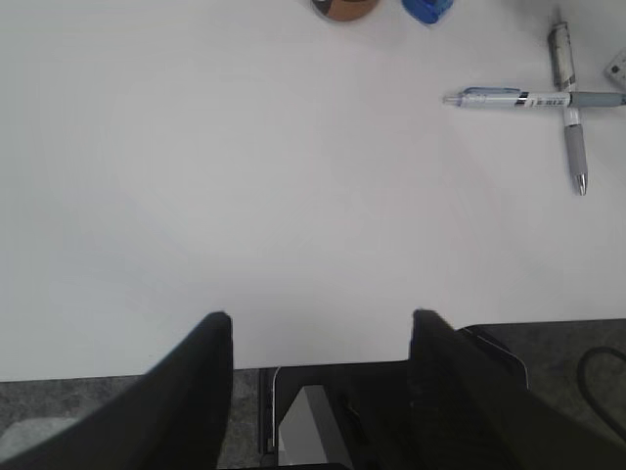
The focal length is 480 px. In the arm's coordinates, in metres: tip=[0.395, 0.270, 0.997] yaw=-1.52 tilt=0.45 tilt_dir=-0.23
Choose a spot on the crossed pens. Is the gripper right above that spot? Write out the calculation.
Crossed pens: pixel (563, 97)
Spot straight below the gripper: (275, 281)
Offset right in the image ≈ 0.216 m
Offset up in the image ≈ 0.141 m
Image right, in the arm's axes = (cos(yaw), sin(yaw)) = (cos(-1.52), sin(-1.52)) = (0.051, -0.999)
Image up, in the arm's axes = (-sin(yaw), cos(yaw)) = (0.999, 0.051)
Move = offset right × image right + offset up × image up = 0.216 × (0.051, -0.999) + 0.141 × (0.999, 0.051) = (0.152, -0.209) m
Target = tip + move = (0.395, 0.270) + (0.152, -0.209) = (0.547, 0.061) m
Distance to move = √(0.152² + (-0.209)²) = 0.258 m
Lined up (within 0.02 m)? 0.258 ≥ 0.02, so no
